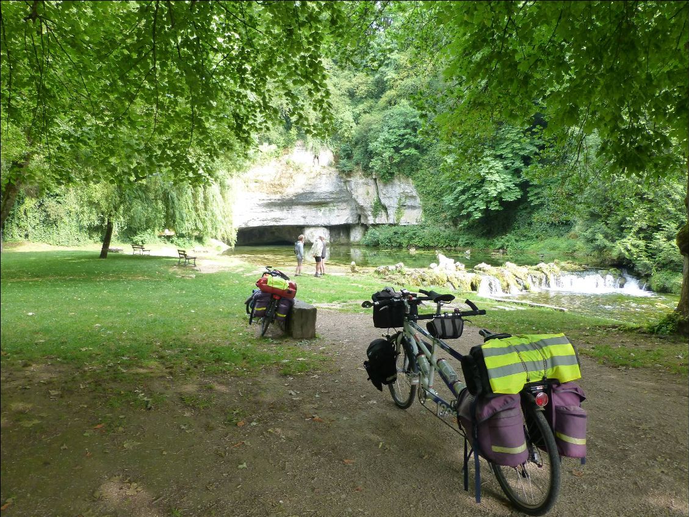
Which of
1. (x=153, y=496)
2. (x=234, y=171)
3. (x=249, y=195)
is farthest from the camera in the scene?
(x=249, y=195)

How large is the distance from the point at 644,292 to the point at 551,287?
3.37 metres

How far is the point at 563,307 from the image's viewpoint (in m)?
12.2

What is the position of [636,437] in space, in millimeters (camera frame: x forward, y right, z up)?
(2951, 2185, -1338)

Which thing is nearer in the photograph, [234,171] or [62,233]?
[62,233]

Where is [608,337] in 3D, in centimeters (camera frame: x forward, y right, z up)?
(649, 434, -131)

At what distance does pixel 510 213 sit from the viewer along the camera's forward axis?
29.8 m

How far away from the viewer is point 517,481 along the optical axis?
238 cm

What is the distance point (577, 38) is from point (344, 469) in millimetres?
3860

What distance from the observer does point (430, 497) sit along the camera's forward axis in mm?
2459

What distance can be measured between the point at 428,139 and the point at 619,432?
5.45 metres

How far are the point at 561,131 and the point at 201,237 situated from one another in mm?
16051

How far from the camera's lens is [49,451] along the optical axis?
270cm

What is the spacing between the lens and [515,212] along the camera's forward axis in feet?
96.0

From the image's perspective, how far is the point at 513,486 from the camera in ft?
7.86

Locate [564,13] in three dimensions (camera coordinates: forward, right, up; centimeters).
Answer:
(282, 158, 175)

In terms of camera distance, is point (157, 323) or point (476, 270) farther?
point (476, 270)

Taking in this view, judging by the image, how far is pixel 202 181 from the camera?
635 centimetres

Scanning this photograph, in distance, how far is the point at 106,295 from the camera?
9.69 metres

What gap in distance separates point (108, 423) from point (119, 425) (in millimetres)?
95

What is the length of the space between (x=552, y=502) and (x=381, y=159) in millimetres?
34006

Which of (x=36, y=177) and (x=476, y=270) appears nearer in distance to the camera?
(x=36, y=177)

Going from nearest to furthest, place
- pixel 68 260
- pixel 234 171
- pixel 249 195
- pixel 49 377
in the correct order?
pixel 49 377, pixel 68 260, pixel 234 171, pixel 249 195
